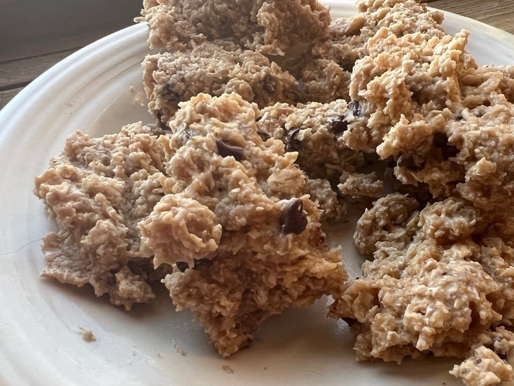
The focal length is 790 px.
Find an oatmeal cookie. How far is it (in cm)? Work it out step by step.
Pixel: (236, 223)
Edges: (203, 94), (262, 321)
Size in pixels = √((262 - 203)² + (321 - 94)²) = 235 px
Real size ≈ 7.2 cm
Depth = focal length · real size / size in pixels = 790 · 7.2 / 235 = 24.2 cm
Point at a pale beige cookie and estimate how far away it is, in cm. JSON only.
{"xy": [231, 0], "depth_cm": 31.0}
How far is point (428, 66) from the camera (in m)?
0.262
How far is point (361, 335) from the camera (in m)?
0.249
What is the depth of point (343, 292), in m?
0.251
